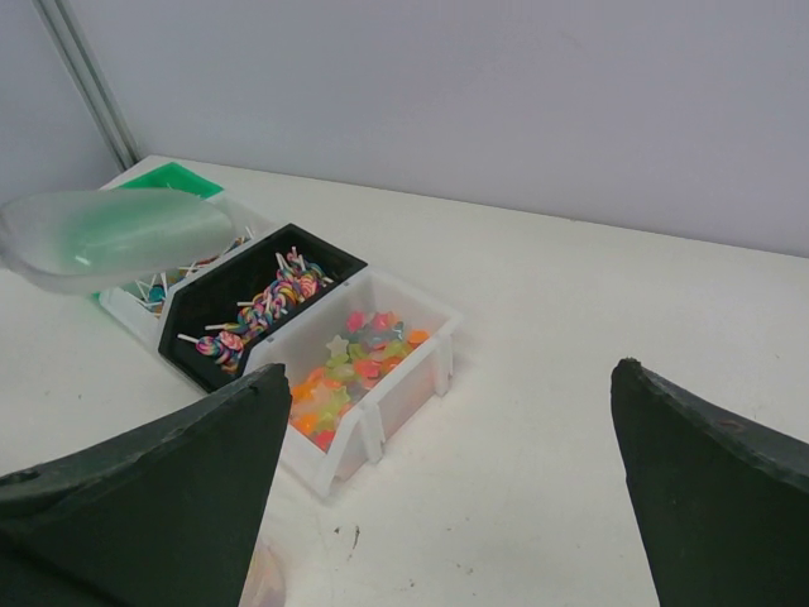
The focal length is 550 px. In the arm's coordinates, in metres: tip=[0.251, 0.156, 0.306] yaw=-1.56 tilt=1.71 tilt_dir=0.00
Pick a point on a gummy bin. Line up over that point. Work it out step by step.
Gummy bin: pixel (372, 291)
Spot straight below the gripper: below the image
Offset right in the image: about -0.089 m
Offset up in the image: about 0.308 m
Image right, in the arm's axes = (cos(yaw), sin(yaw)) = (cos(-1.56), sin(-1.56)) = (0.011, -1.000)
Image up, in the arm's axes = (-sin(yaw), cos(yaw)) = (1.000, 0.011)
Move = offset right * image right + offset up * image up = -0.089 * (0.011, -1.000) + 0.308 * (1.000, 0.011) = (0.307, 0.092) m
New position = tip + move = (0.251, 0.156) + (0.307, 0.092) = (0.558, 0.248) m
Distance to move = sqrt(0.307^2 + 0.092^2) = 0.320 m
Already lined up (within 0.02 m)? 0.320 >= 0.02, so no
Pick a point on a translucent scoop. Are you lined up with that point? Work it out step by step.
Translucent scoop: pixel (82, 240)
Spot straight below the gripper: below the image
Offset right in the image: about -0.198 m
Offset up in the image: about 0.139 m
Image right, in the arm's axes = (cos(yaw), sin(yaw)) = (cos(-1.56), sin(-1.56)) = (0.011, -1.000)
Image up, in the arm's axes = (-sin(yaw), cos(yaw)) = (1.000, 0.011)
Move = offset right * image right + offset up * image up = -0.198 * (0.011, -1.000) + 0.139 * (1.000, 0.011) = (0.137, 0.200) m
New position = tip + move = (0.251, 0.156) + (0.137, 0.200) = (0.388, 0.356) m
Distance to move = sqrt(0.137^2 + 0.200^2) = 0.242 m
Lined up (within 0.02 m)? 0.242 >= 0.02, so no
